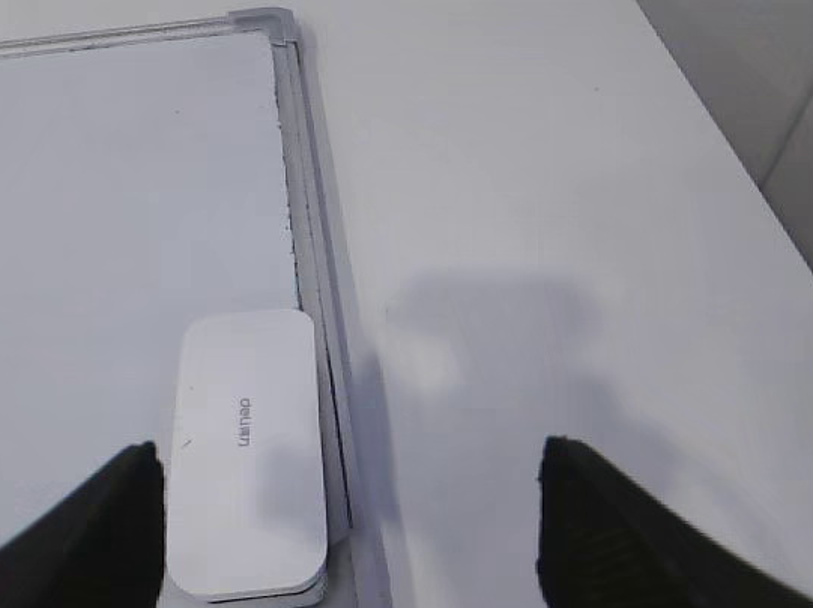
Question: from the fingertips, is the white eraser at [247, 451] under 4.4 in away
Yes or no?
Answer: No.

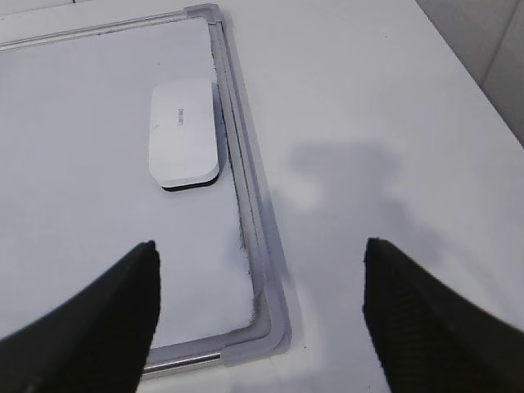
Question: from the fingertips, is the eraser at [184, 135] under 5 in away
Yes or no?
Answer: No.

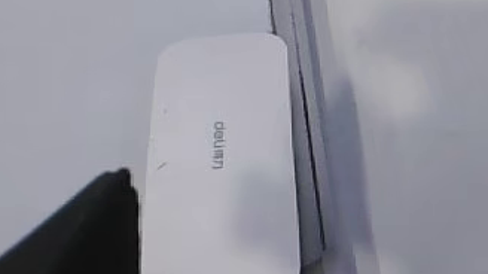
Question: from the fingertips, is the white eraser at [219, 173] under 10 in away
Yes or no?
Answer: Yes.

